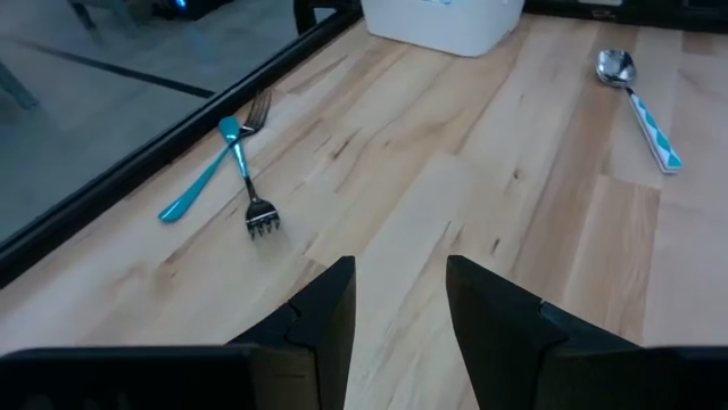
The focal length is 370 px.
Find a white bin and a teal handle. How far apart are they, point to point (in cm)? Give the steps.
White bin: at (458, 27), depth: about 42.1 cm
Teal handle: at (171, 215), depth: about 31.1 cm
Difference in the image plane: about 34.5 cm
Depth difference = 42.1 - 31.1 = 11.0 cm
Straight-line distance = sqrt(difference in the image plane^2 + depth difference^2) = sqrt(34.5^2 + 11.0^2) = 36.2 cm
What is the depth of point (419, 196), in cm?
30.3
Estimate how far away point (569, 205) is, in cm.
28.2
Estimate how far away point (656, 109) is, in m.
0.35
